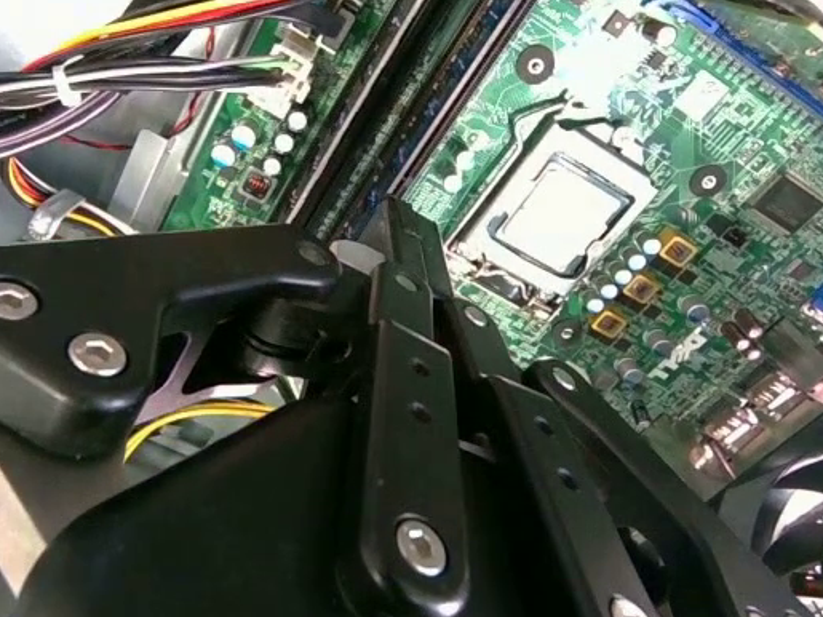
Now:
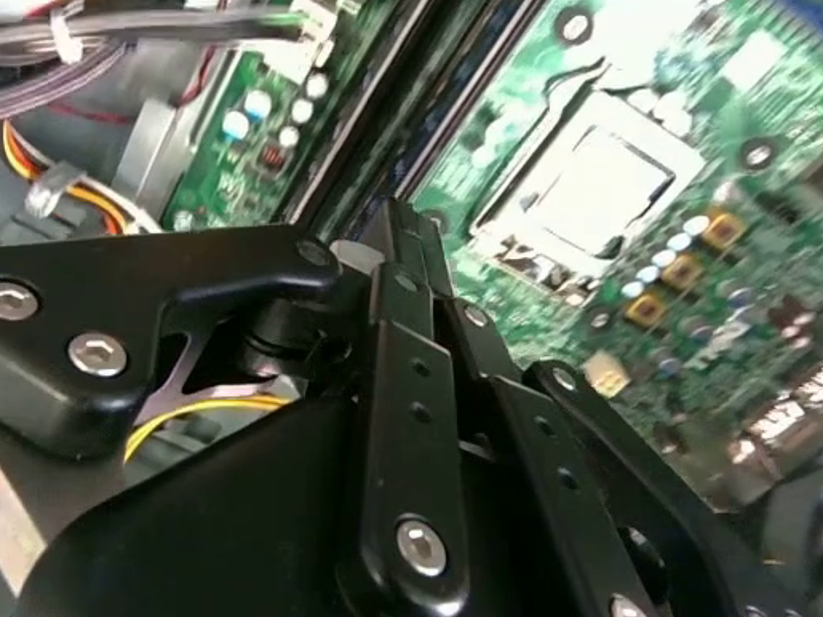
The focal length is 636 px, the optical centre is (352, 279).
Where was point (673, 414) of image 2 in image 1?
[638, 421]
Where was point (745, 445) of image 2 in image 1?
[707, 449]
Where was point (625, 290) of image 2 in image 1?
[589, 305]
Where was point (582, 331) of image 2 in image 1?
[551, 343]
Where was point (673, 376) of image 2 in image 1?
[638, 385]
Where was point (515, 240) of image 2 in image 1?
[485, 259]
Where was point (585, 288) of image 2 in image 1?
[552, 303]
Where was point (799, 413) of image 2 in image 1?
[755, 420]
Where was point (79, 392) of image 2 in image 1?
on the gripper
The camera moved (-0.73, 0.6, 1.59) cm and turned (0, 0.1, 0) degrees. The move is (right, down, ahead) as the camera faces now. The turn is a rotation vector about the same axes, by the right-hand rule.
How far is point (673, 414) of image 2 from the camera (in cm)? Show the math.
Match in image 1: (638, 421)
Lens distortion: small
Corrected for the turn = (638, 421) rotated by (0, -0.1, 0) degrees = (637, 421)
Disparity in x = 637 - 673 = -36 px
Pixels from centre = 637 - 352 = 285 px
Depth = (focal length · move right - pixels from centre · move ahead) / disparity = (636 · (-0.73) - 285 · 1.59) / (-36) = (-464.28 - 453.15) / (-36) = -917.43 / (-36) = 25.5 cm
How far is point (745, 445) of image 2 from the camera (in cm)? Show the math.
Match in image 1: (707, 449)
Lens distortion: small
Corrected for the turn = (707, 449) rotated by (0, -0.1, 0) degrees = (706, 449)
Disparity in x = 706 - 745 = -39 px
Pixels from centre = 706 - 352 = 354 px
Depth = (focal length · move right - pixels from centre · move ahead) / disparity = (636 · (-0.73) - 354 · 1.59) / (-39) = (-464.28 - 562.86) / (-39) = -1027.14 / (-39) = 26.3 cm
